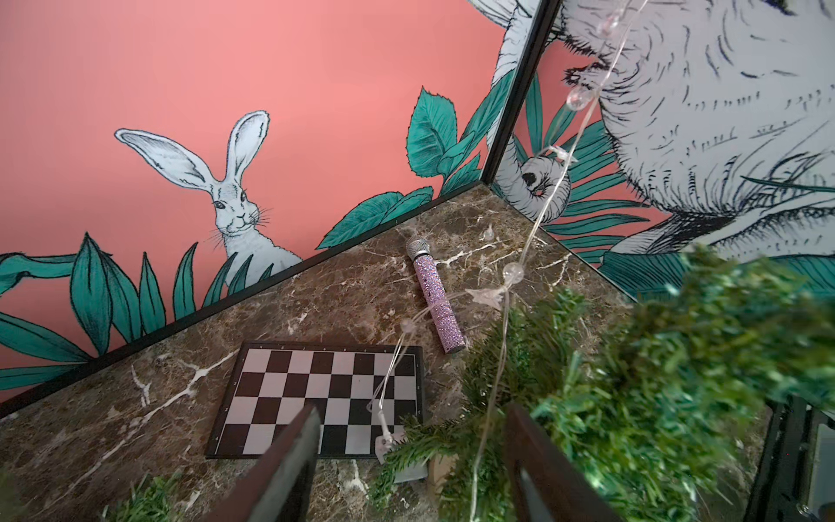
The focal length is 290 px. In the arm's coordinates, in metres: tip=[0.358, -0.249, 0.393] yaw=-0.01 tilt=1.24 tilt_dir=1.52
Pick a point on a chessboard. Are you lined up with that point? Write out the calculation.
Chessboard: pixel (285, 376)
Where the gripper would land if lowered straight down: (375, 519)
Error right in the image: about -0.143 m
Error up in the image: about 0.149 m
Image right, in the arm's axes = (cos(yaw), sin(yaw)) = (cos(-0.01), sin(-0.01)) = (1.000, -0.010)
Image up, in the arm's axes = (-sin(yaw), cos(yaw)) = (0.010, 1.000)
Move = error right * image right + error up * image up = -0.143 * (1.000, -0.010) + 0.149 * (0.010, 1.000) = (-0.142, 0.150) m
Target = tip + move = (0.358, -0.249) + (-0.142, 0.150) = (0.216, -0.099) m
Distance to move = sqrt((-0.142)^2 + 0.150^2) = 0.207 m
Lined up (within 0.02 m)? 0.207 >= 0.02, so no
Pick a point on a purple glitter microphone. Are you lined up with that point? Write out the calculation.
Purple glitter microphone: pixel (450, 336)
Where the gripper would land if lowered straight down: (375, 519)
Error right in the image: about 0.110 m
Error up in the image: about 0.222 m
Image right, in the arm's axes = (cos(yaw), sin(yaw)) = (cos(-0.01), sin(-0.01)) = (1.000, -0.010)
Image up, in the arm's axes = (-sin(yaw), cos(yaw)) = (0.010, 1.000)
Move = error right * image right + error up * image up = 0.110 * (1.000, -0.010) + 0.222 * (0.010, 1.000) = (0.112, 0.221) m
Target = tip + move = (0.358, -0.249) + (0.112, 0.221) = (0.470, -0.028) m
Distance to move = sqrt(0.112^2 + 0.221^2) = 0.248 m
Lined up (within 0.02 m)? 0.248 >= 0.02, so no
